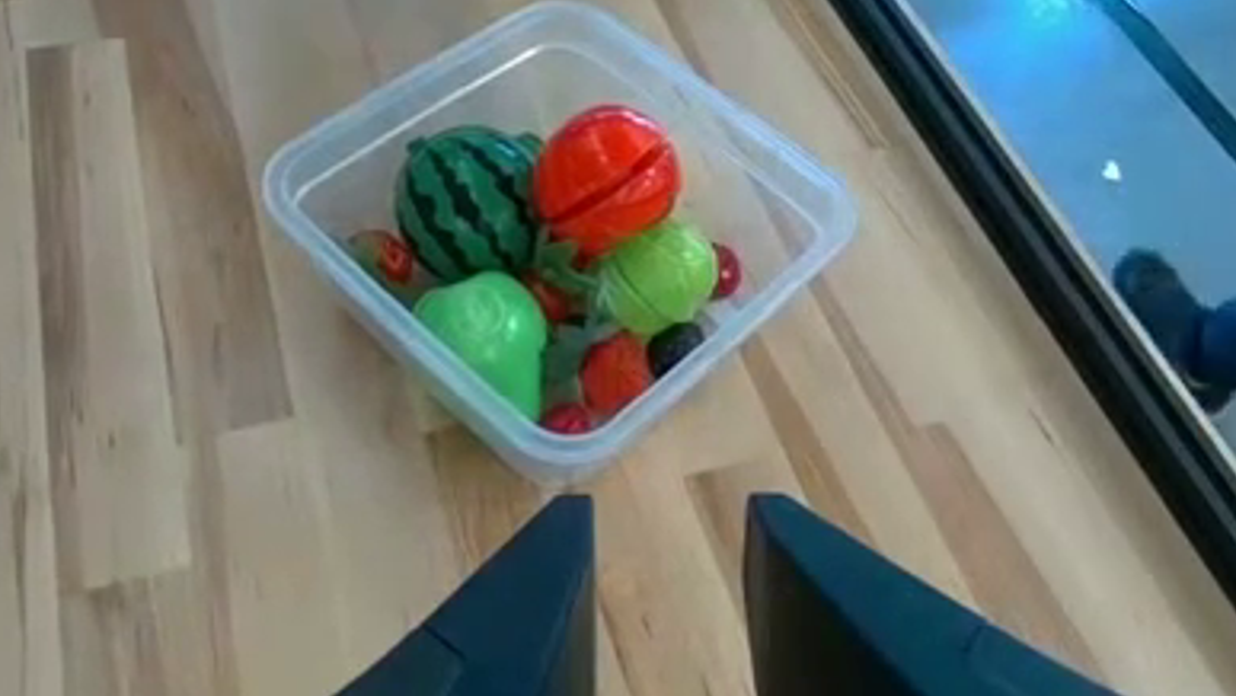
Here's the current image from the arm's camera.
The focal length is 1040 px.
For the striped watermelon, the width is 52 millimeters.
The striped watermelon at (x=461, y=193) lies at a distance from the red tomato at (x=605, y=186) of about 57 millimeters.
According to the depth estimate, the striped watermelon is 393 millimeters from the camera.
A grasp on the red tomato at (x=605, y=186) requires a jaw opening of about 55 millimeters.
